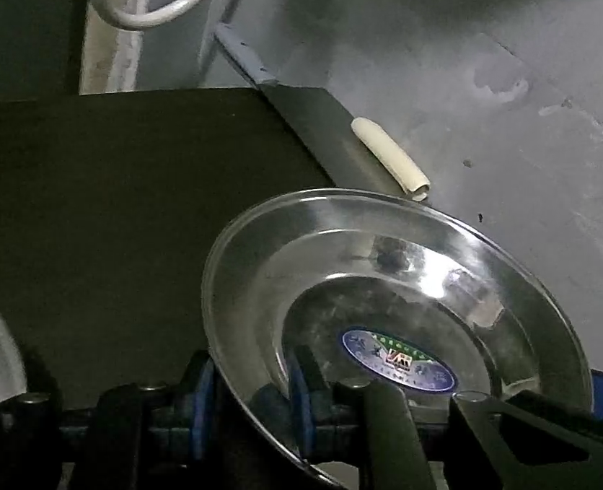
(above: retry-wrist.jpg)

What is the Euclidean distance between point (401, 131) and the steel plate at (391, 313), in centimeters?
26.5 cm
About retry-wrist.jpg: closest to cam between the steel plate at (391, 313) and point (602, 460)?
point (602, 460)
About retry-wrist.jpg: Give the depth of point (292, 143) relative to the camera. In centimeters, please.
43.4 cm
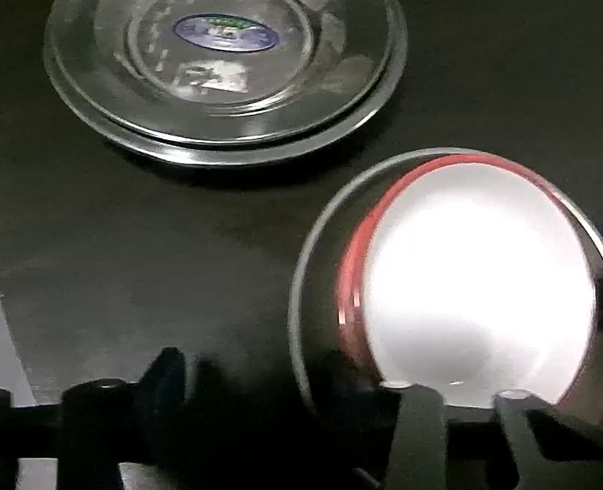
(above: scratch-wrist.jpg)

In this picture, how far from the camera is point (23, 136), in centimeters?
22.5 cm
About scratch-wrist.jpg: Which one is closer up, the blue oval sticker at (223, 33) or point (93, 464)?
point (93, 464)
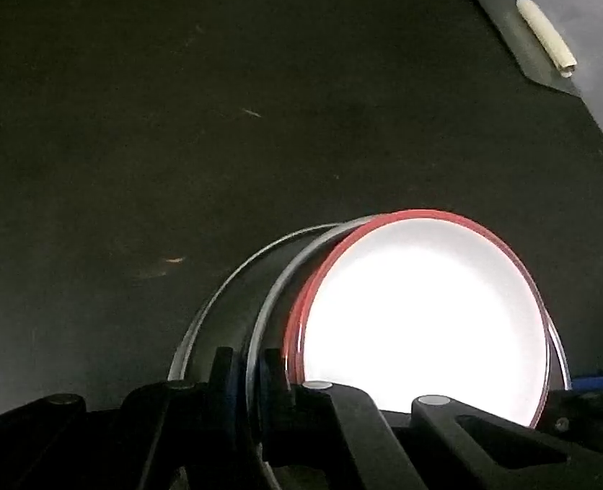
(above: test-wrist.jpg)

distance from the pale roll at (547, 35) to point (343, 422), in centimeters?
47.9 cm
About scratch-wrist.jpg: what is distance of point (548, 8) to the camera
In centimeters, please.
31.2 cm
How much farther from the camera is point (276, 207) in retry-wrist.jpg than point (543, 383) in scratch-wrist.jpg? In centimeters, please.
5.9 cm
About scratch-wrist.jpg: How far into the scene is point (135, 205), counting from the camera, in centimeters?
22.0 cm
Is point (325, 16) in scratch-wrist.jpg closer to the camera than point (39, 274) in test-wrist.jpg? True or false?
false
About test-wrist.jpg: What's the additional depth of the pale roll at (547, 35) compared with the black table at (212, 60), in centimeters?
16.0 cm
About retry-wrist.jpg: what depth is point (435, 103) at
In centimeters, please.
41.2 cm
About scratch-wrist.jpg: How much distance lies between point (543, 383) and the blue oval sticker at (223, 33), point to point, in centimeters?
21.1 cm
